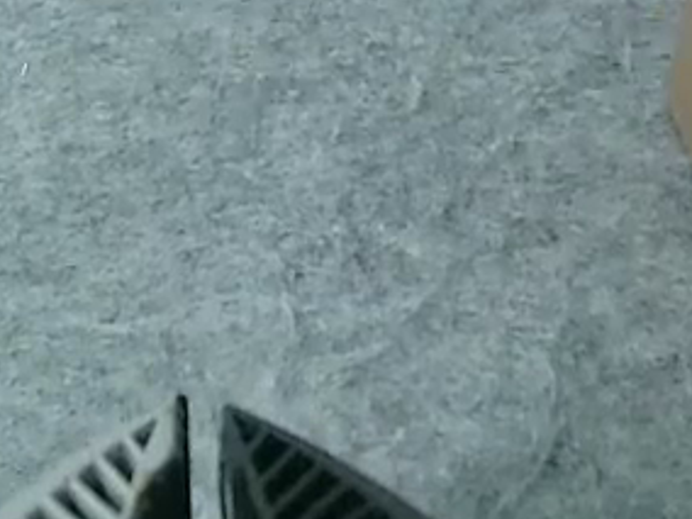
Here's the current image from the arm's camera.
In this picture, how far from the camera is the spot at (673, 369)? about 28.7 centimetres
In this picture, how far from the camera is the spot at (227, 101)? about 35.9 centimetres
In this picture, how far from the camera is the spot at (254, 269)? about 32.0 centimetres
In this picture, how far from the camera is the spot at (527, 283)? about 30.6 centimetres
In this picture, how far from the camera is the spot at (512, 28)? about 36.8 centimetres
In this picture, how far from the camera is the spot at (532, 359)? about 29.2 centimetres
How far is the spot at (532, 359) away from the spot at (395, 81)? about 11.1 centimetres
